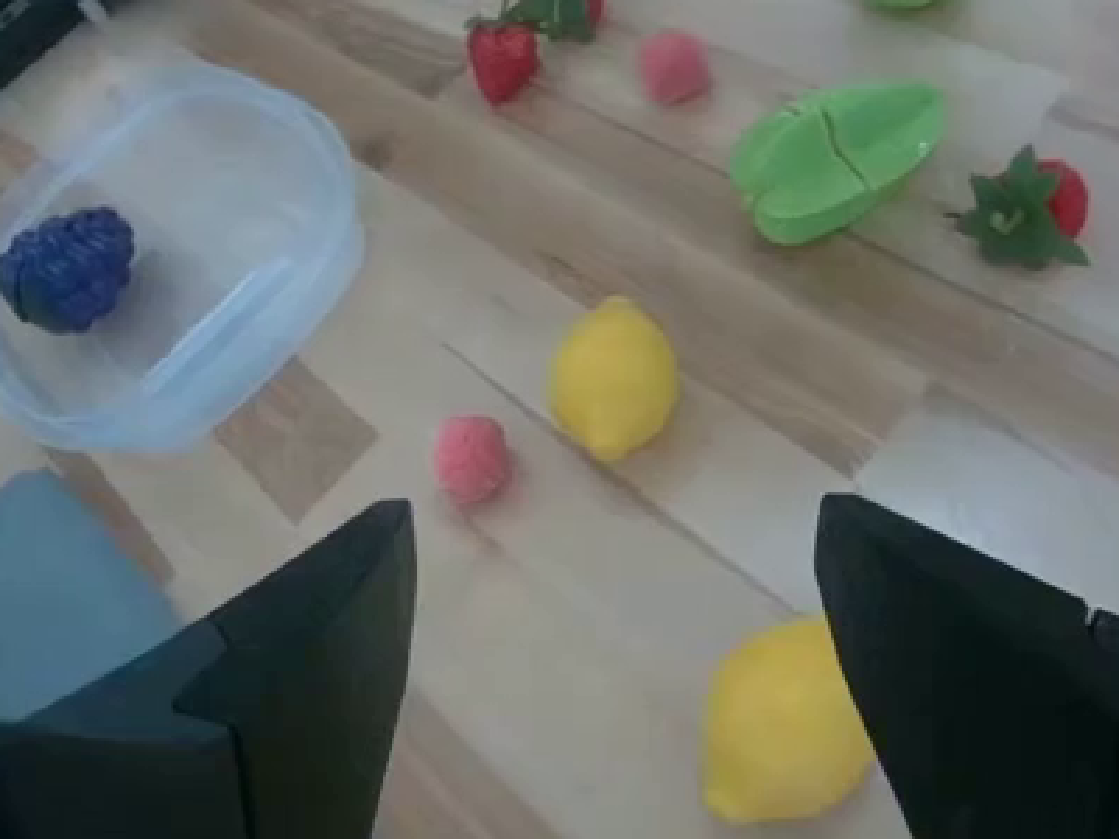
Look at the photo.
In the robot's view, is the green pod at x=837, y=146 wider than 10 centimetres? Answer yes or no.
No.

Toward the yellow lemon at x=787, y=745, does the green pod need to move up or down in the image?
Down.

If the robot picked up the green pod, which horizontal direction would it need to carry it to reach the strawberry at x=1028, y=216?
Right.

